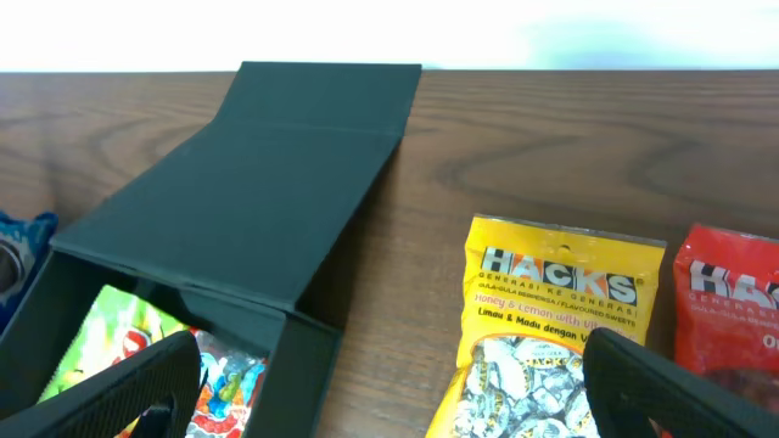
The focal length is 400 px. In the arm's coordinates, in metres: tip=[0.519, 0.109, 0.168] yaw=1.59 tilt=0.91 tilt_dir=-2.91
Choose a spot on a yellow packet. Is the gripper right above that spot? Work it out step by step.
Yellow packet: pixel (558, 280)
Where the gripper would land: (454, 389)
Offset right in the image ≈ 0.065 m
Offset up in the image ≈ 0.060 m
Image right, in the arm's axes = (cos(yaw), sin(yaw)) = (cos(1.59), sin(1.59)) = (-0.019, 1.000)
Image up, in the arm's axes = (-sin(yaw), cos(yaw)) = (-1.000, -0.019)
Move = offset right × image right + offset up × image up = 0.065 × (-0.019, 1.000) + 0.060 × (-1.000, -0.019) = (-0.061, 0.064) m
New position = tip + move = (0.519, 0.109) + (-0.061, 0.064) = (0.458, 0.173) m
Distance to move = √((-0.061)² + 0.064²) = 0.088 m
Lined up (within 0.02 m)? 0.088 ≥ 0.02, so no
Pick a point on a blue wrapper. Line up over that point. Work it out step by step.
Blue wrapper: pixel (26, 235)
Where the gripper would land: (454, 389)
Offset right in the image ≈ -0.375 m
Offset up in the image ≈ 0.126 m
Image right, in the arm's axes = (cos(yaw), sin(yaw)) = (cos(1.59), sin(1.59)) = (-0.019, 1.000)
Image up, in the arm's axes = (-sin(yaw), cos(yaw)) = (-1.000, -0.019)
Move = offset right × image right + offset up × image up = -0.375 × (-0.019, 1.000) + 0.126 × (-1.000, -0.019) = (-0.119, -0.377) m
New position = tip + move = (0.519, 0.109) + (-0.119, -0.377) = (0.400, -0.268) m
Distance to move = √((-0.119)² + (-0.377)²) = 0.395 m
Already lined up (within 0.02 m)? 0.395 ≥ 0.02, so no
